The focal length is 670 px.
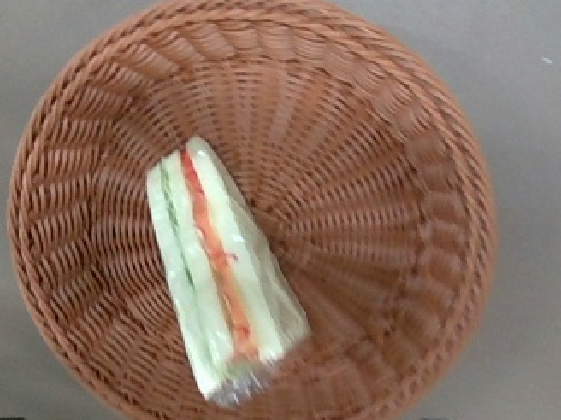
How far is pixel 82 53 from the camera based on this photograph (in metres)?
0.373

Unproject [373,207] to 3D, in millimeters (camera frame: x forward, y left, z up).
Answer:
(429, -60, 2)

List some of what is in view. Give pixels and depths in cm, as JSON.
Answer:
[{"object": "basket", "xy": [392, 140], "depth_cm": 42.3}, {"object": "sandwich", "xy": [218, 275], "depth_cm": 36.4}]

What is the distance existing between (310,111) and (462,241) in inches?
4.78

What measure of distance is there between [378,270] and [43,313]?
218mm

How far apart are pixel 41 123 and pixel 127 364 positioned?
171 mm

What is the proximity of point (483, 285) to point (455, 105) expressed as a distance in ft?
0.356

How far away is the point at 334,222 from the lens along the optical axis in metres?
0.434

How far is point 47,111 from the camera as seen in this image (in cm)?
38.3

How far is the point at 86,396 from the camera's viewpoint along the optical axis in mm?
498

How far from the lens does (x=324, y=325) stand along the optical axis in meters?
0.453

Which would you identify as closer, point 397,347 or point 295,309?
point 295,309

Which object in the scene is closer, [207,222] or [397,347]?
[207,222]

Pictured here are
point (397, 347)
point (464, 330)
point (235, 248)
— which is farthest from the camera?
point (397, 347)

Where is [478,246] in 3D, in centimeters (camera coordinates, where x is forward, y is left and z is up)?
(38.7, -11.5, -2.2)

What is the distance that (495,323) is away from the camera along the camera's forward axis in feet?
1.505

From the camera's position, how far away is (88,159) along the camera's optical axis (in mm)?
424

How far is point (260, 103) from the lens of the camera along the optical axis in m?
0.413
